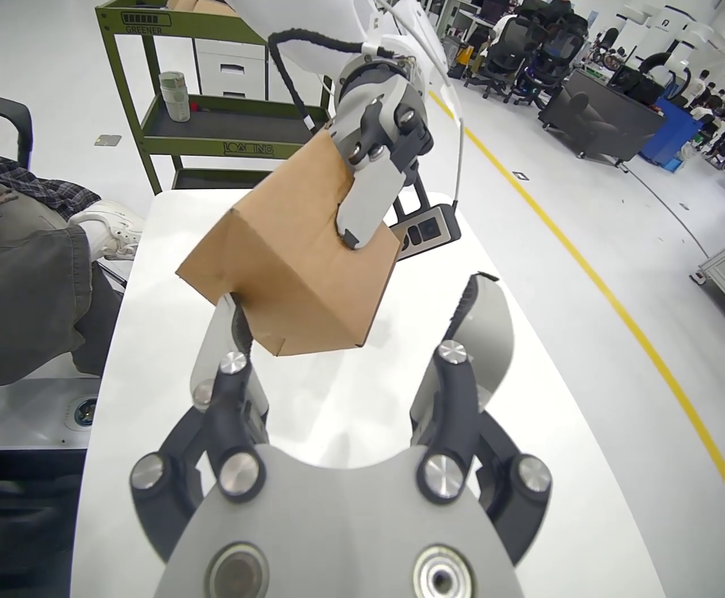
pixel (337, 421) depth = 30.8 centimeters
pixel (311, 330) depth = 13.3 centimeters
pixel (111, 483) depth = 24.4 centimeters
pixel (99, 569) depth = 20.6 centimeters
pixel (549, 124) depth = 312.4 centimeters
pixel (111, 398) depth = 28.3 centimeters
